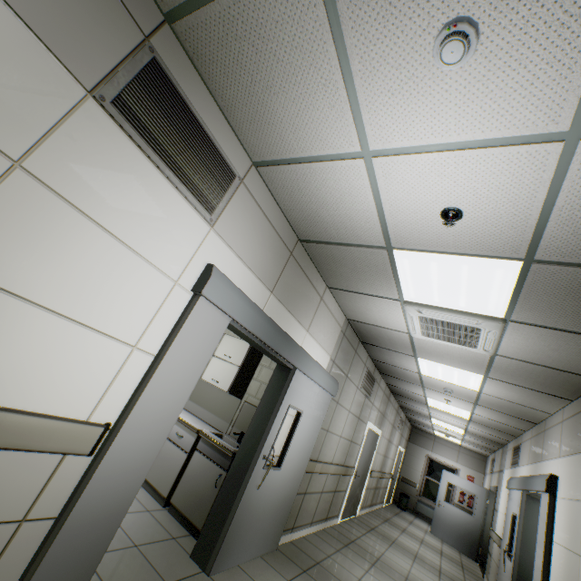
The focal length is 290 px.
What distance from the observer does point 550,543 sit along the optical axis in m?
3.62

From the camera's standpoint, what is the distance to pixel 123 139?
1.62 meters

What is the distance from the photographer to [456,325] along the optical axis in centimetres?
327

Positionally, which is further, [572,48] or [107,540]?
[107,540]

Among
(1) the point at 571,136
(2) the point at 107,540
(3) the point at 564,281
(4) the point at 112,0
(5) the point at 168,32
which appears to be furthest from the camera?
(3) the point at 564,281

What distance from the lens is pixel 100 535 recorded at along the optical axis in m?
1.81

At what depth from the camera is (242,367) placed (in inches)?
173

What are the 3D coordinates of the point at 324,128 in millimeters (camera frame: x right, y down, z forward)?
(218, -1037, 1859)

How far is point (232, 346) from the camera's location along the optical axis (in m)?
4.60

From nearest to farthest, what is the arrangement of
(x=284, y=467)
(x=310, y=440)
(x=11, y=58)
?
(x=11, y=58)
(x=284, y=467)
(x=310, y=440)

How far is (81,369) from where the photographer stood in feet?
5.38

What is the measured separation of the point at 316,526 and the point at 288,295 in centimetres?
464

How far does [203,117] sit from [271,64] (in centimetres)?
61

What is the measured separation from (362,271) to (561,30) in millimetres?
2277

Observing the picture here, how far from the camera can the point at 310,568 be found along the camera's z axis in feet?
12.6

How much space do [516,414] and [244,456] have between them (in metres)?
5.20

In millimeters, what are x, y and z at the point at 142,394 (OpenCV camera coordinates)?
(-958, 675, 1886)

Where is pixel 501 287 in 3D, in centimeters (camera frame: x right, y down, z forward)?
(180, -3, 248)

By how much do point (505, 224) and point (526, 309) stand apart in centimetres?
113

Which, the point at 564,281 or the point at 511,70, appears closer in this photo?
the point at 511,70

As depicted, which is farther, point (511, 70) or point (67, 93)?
point (67, 93)

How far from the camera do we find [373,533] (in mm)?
6789

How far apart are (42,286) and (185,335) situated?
0.87 metres
